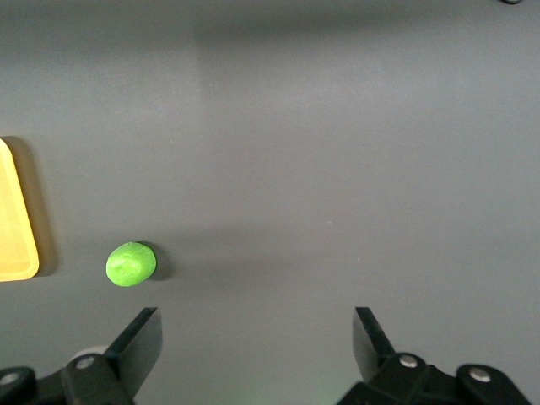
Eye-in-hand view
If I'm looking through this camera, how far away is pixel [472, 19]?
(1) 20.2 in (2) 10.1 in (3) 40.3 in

1

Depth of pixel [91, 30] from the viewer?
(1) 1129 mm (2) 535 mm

2

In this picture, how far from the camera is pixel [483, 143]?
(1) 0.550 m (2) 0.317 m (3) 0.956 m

1

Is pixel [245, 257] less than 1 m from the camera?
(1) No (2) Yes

2

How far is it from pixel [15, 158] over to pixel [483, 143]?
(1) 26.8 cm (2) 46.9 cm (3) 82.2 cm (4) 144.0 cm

3

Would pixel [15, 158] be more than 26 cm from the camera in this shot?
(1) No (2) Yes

2

